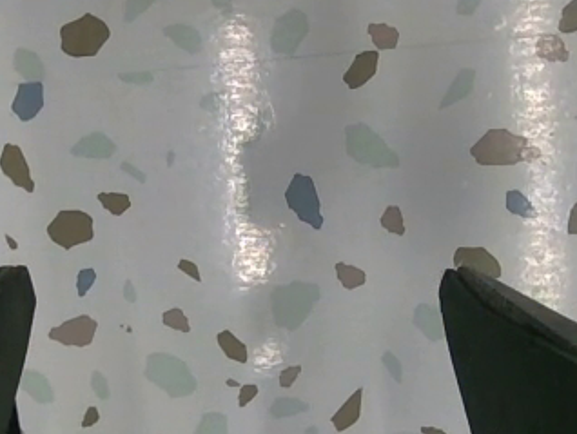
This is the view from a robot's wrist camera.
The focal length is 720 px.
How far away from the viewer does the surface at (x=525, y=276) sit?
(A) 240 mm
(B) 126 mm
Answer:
(A)
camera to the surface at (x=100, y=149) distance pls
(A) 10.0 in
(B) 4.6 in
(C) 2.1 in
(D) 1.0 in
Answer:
(A)
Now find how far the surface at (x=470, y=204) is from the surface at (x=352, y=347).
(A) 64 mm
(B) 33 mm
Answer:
(A)
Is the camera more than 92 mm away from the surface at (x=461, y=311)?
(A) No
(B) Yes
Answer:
(B)
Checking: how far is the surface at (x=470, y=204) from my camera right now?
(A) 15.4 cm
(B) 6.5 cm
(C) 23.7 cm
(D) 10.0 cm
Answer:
(C)
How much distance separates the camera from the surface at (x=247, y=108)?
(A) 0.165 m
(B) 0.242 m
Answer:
(B)
